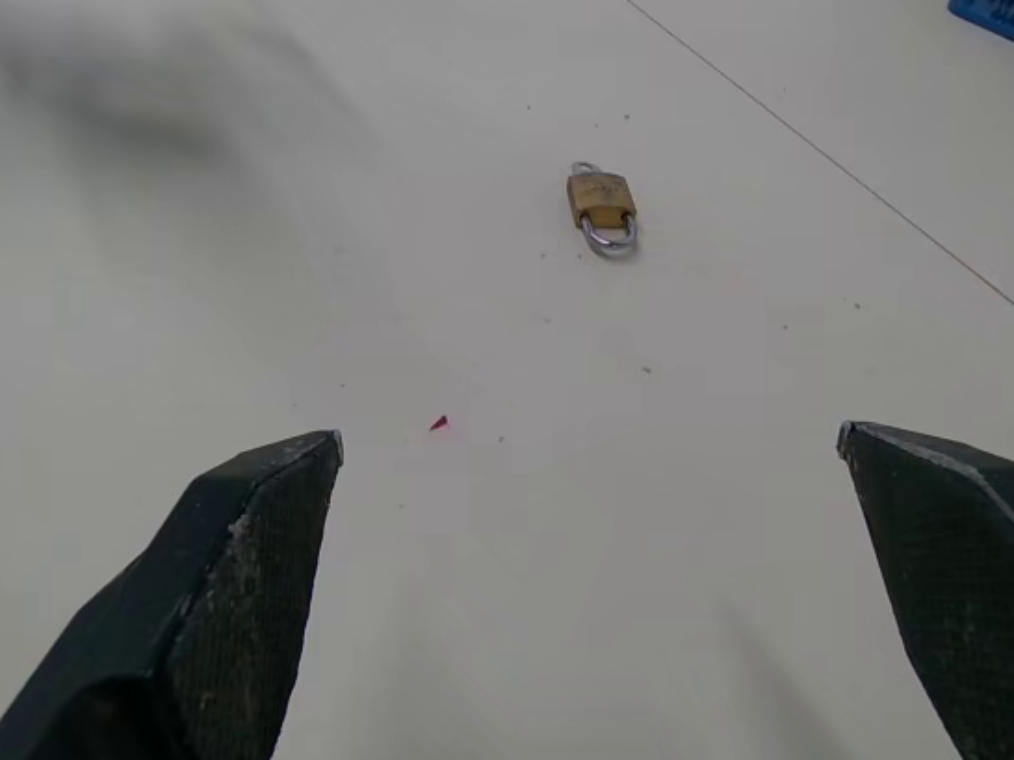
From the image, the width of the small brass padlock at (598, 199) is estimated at 2.5 cm.
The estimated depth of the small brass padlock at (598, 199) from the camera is 28.1 cm.
